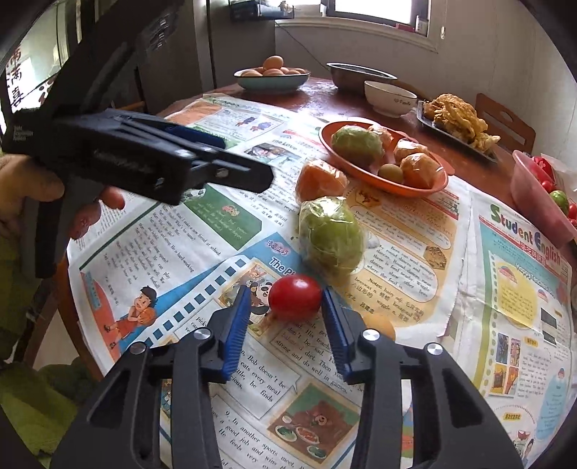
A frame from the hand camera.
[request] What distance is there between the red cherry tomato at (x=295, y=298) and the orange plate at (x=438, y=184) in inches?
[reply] about 7.1 in
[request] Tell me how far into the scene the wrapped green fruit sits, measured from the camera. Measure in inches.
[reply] about 4.9 in
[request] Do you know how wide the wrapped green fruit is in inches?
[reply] about 1.7 in
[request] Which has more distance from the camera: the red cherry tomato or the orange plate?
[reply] the orange plate
